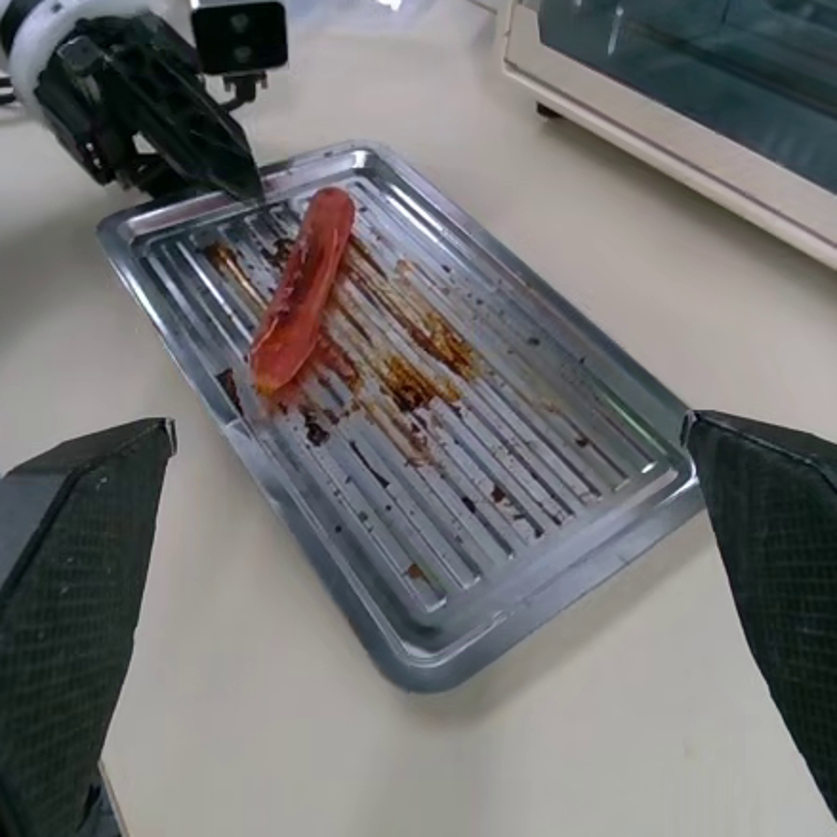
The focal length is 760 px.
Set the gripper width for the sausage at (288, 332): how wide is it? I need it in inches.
about 0.8 in

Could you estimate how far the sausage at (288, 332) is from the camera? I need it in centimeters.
about 27.8 cm

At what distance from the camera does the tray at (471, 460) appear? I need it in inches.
about 10.2 in

